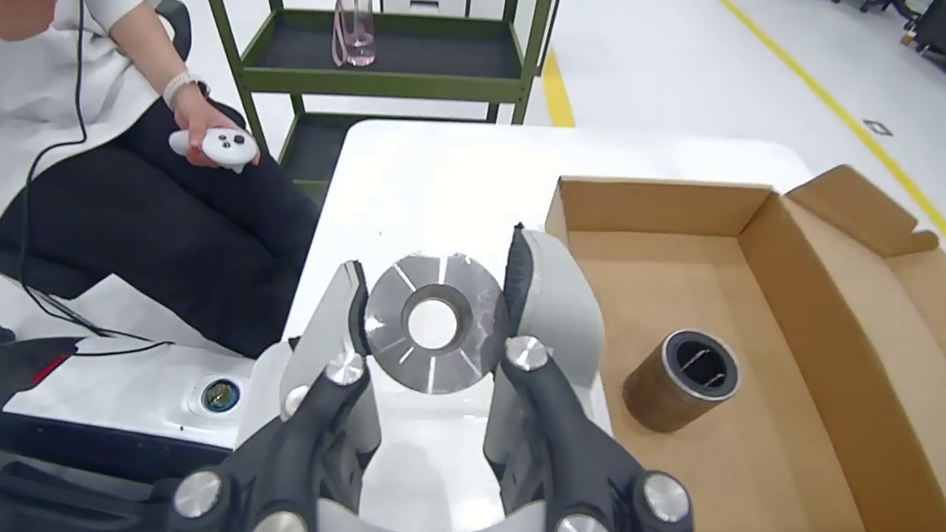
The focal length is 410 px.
1. Estimate the cylindrical bearing near (670,388)'s real width, not how big it looks in the image.
(a) 5.1 cm
(b) 3.6 cm
a
2. Quick question, how long is the cylindrical bearing near (670,388)?
(a) 8.2 cm
(b) 1.9 cm
(c) 3.9 cm
a
3. Report the depth value at the cylindrical bearing near (670,388).
(a) 17.9 cm
(b) 8.4 cm
(c) 26.1 cm
(d) 12.2 cm
c
